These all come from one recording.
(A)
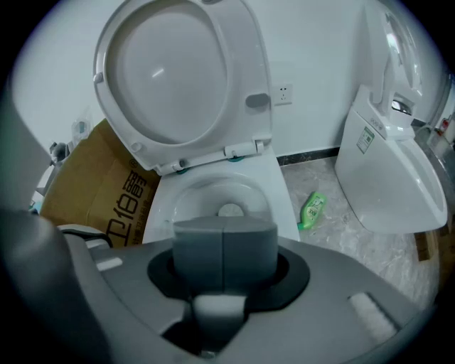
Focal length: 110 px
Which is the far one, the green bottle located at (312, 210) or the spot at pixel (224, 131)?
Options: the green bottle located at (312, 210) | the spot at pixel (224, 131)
the green bottle located at (312, 210)
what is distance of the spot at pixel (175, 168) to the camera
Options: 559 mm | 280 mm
280 mm
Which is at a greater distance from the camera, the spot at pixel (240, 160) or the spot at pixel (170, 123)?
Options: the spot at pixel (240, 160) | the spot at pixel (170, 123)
the spot at pixel (240, 160)
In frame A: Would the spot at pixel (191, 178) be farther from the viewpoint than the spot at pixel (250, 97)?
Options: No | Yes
Yes
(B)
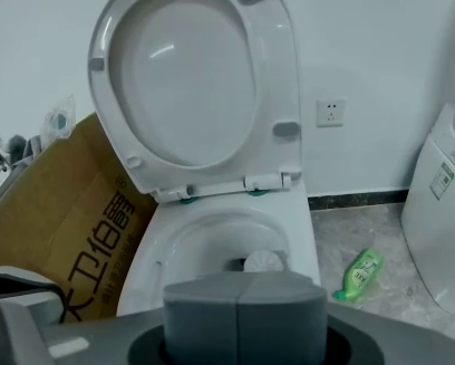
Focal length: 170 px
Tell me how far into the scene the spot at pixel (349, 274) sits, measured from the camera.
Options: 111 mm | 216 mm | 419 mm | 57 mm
419 mm
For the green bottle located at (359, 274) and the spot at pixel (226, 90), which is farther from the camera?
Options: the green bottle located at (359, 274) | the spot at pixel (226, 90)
the green bottle located at (359, 274)
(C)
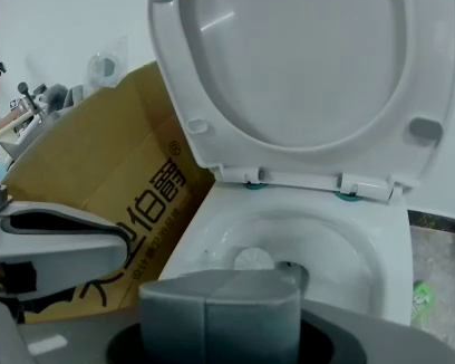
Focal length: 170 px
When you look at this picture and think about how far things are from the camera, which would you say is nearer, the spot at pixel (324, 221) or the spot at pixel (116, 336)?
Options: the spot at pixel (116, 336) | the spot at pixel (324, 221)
the spot at pixel (116, 336)
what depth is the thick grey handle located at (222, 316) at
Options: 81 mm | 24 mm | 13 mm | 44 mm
44 mm
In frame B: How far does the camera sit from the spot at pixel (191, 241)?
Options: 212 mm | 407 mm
407 mm
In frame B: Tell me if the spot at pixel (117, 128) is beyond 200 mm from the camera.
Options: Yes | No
Yes
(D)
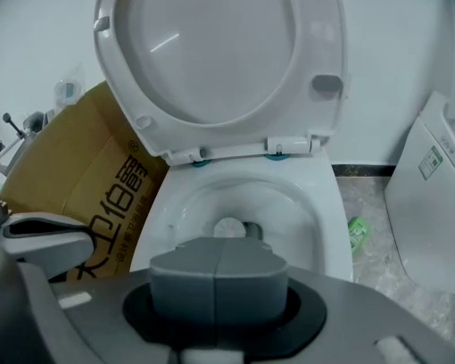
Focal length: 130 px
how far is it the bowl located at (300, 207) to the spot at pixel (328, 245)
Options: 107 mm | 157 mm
107 mm
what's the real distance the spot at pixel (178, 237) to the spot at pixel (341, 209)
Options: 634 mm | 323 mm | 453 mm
323 mm
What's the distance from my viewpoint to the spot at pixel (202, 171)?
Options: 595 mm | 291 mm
291 mm
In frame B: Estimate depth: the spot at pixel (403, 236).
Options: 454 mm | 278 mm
454 mm
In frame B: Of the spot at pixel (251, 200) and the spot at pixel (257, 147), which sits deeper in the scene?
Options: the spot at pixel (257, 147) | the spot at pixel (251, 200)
the spot at pixel (251, 200)
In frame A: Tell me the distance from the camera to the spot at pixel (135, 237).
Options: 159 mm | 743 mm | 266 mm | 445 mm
266 mm
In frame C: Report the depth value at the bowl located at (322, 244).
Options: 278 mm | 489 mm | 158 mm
278 mm
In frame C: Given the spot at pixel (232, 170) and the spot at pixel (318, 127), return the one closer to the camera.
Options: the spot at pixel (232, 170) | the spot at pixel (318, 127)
the spot at pixel (318, 127)
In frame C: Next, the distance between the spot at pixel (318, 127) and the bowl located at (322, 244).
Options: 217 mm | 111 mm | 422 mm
217 mm
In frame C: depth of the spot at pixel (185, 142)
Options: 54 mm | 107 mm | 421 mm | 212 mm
421 mm
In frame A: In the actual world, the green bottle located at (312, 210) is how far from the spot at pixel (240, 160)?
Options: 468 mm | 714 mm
468 mm
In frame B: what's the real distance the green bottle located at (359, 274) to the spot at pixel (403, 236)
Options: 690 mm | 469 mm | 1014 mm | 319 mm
319 mm
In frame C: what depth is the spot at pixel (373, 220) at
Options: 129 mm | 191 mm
191 mm
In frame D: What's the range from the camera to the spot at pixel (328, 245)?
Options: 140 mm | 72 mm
140 mm
